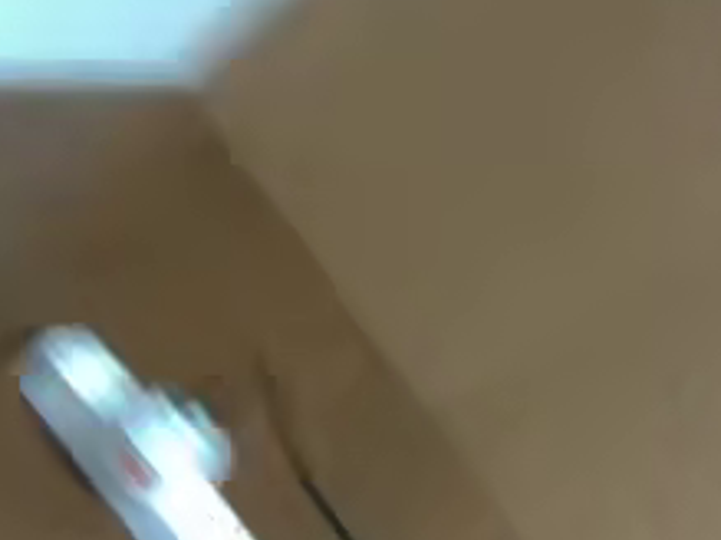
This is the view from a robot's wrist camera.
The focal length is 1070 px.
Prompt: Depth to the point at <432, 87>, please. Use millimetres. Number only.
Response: 949

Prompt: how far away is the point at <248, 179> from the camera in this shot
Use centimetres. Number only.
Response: 102.7

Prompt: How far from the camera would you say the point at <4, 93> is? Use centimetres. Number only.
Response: 79.3

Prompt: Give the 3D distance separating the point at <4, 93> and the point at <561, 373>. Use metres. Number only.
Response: 0.515

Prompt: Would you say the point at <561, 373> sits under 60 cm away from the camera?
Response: No

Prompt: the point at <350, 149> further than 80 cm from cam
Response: Yes

